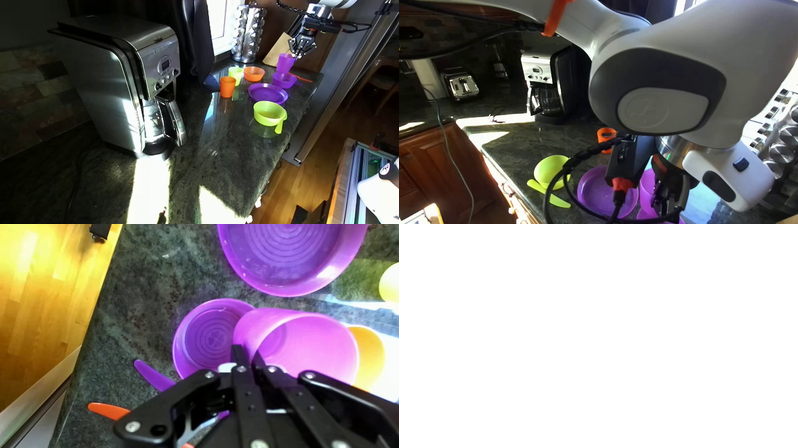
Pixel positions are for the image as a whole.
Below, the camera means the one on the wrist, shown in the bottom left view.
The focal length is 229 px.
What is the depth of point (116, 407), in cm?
31.6
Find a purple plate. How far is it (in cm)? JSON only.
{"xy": [286, 249], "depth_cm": 28.7}
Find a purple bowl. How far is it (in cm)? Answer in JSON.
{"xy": [207, 340], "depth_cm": 30.6}
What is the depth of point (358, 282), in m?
0.318
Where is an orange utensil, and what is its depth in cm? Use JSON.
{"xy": [107, 410], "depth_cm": 31.5}
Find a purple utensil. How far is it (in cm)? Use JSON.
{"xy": [154, 376], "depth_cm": 31.0}
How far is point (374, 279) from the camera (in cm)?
32.0
